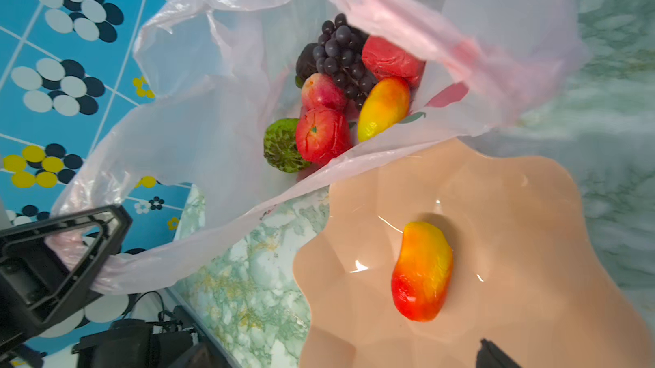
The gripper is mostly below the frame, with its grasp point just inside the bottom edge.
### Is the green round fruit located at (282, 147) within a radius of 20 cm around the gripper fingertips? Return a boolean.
false

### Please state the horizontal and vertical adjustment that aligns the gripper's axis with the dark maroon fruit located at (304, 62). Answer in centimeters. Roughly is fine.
5 cm to the left; 8 cm up

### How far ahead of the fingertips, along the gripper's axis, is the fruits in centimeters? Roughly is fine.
30 cm

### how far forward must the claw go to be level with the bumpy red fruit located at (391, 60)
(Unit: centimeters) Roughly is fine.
27 cm

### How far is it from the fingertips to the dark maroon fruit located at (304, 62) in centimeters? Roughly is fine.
38 cm

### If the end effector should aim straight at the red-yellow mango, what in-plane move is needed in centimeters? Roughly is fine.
5 cm to the right; 4 cm up

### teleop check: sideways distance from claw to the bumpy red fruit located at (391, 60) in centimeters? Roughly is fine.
6 cm to the right

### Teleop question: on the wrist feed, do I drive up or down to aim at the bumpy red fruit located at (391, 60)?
up

